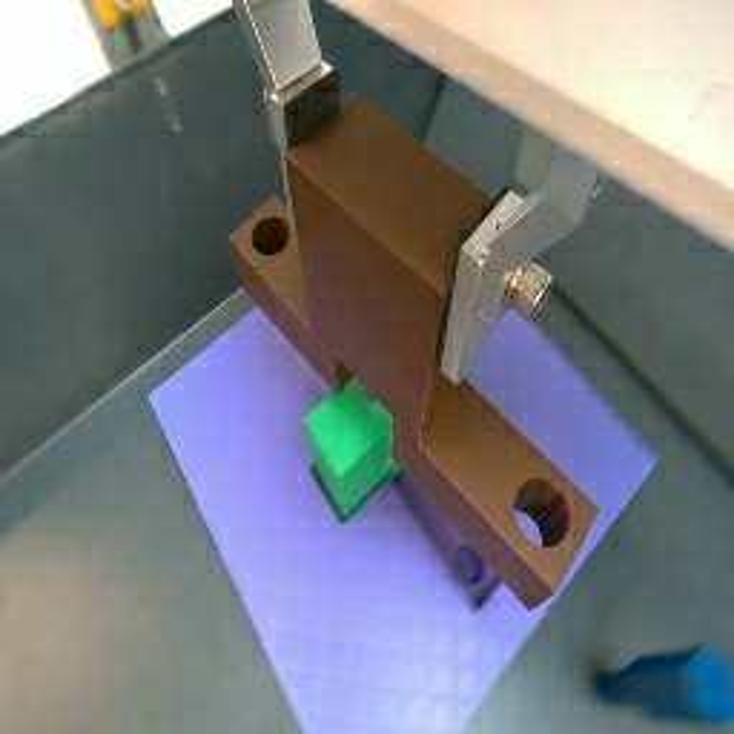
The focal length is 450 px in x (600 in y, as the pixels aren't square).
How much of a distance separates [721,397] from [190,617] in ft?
1.259

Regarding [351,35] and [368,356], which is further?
[351,35]

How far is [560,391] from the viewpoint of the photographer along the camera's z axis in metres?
0.290

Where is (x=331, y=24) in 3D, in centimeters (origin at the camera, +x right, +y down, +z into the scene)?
(-2.1, -19.3, 33.3)

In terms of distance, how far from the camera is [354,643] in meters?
0.237

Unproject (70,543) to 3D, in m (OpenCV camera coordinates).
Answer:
(-0.202, 0.093, 0.310)

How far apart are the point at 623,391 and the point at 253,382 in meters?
0.282

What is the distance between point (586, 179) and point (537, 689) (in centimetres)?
26.7

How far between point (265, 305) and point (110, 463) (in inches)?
7.36

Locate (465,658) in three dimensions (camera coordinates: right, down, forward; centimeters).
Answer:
(5.6, 11.5, 23.3)

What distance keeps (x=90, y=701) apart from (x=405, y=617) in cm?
20.1

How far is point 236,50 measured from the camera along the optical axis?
310mm

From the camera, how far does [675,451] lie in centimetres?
33.0

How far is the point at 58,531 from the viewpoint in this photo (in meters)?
0.313

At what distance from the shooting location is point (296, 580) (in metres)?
0.249

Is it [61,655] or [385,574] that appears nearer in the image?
[385,574]

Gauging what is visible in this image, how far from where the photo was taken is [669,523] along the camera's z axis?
12.22 inches

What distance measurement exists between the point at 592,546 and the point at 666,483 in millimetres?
114

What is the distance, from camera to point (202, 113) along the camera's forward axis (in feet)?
1.034

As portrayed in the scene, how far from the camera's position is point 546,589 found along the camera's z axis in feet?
0.512

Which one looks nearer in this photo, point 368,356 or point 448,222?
point 448,222

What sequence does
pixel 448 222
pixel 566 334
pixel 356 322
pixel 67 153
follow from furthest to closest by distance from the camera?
pixel 566 334
pixel 67 153
pixel 356 322
pixel 448 222

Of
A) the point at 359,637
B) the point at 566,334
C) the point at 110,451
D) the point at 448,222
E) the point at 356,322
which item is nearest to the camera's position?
the point at 448,222
